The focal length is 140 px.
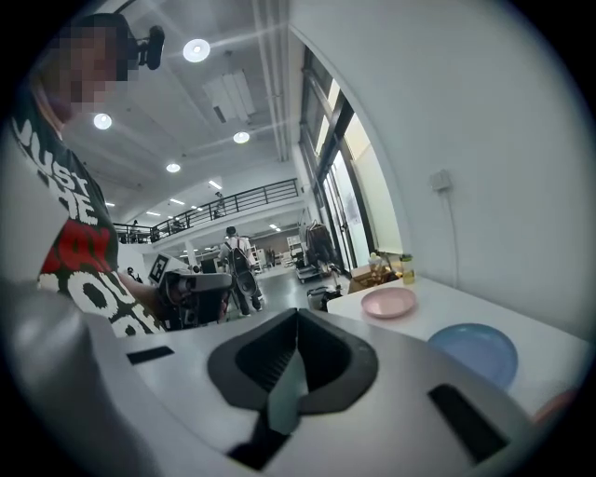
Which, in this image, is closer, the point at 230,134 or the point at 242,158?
the point at 230,134

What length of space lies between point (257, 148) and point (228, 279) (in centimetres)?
556.1

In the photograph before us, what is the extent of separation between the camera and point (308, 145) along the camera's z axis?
142.58 inches

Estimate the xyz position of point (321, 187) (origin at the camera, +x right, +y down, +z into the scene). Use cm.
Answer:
(54.7, -128.5, 336.7)

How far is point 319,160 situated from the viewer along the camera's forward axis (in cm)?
259.5

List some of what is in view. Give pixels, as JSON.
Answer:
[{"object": "blue plate", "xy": [472, 351]}]

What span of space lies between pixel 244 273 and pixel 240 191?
3.56 meters

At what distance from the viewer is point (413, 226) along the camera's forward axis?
0.71 meters

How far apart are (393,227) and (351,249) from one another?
1.27m

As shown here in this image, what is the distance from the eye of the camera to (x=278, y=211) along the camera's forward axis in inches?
190.68

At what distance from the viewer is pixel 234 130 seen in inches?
136.80

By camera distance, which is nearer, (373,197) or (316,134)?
(373,197)

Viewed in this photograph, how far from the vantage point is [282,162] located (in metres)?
4.93

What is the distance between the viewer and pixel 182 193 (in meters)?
4.55

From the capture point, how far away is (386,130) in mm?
666

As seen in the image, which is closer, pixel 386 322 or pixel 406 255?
pixel 386 322

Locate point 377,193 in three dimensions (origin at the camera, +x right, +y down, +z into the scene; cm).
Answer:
(90.8, -53.6, 147.6)

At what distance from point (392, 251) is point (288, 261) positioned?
157.18 inches
